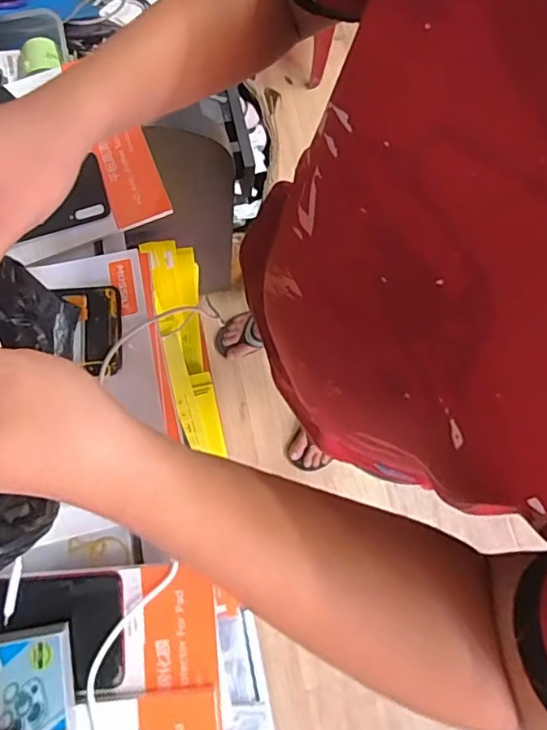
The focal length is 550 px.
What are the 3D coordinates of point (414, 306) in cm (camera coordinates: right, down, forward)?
(6.9, -3.6, 29.1)

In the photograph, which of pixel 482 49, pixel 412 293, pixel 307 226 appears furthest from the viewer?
pixel 307 226

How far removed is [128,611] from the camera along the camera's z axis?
46.1 cm

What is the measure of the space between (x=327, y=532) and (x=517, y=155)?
217 millimetres

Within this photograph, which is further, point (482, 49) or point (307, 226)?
point (307, 226)

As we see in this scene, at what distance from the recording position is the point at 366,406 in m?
0.371

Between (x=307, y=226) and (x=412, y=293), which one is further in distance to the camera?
(x=307, y=226)

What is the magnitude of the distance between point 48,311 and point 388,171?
0.269 metres

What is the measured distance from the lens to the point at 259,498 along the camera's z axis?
31.9 cm

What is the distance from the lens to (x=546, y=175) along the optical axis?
20.6cm

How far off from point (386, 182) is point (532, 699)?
25.9 cm

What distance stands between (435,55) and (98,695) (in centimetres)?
47.2

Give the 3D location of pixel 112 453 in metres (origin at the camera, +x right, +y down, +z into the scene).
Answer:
(-0.078, 0.036, 0.273)

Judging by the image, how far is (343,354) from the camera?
1.214ft

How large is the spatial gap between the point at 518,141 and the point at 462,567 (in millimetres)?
262

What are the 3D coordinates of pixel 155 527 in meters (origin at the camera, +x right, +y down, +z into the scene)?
(-0.060, 0.071, 0.290)

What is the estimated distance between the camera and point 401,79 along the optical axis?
0.240 m

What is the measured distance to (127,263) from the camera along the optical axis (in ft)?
1.505

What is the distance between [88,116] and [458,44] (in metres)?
0.197

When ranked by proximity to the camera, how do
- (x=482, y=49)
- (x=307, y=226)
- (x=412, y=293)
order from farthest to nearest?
(x=307, y=226), (x=412, y=293), (x=482, y=49)

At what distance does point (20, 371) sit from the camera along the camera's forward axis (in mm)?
257

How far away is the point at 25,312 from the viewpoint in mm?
361
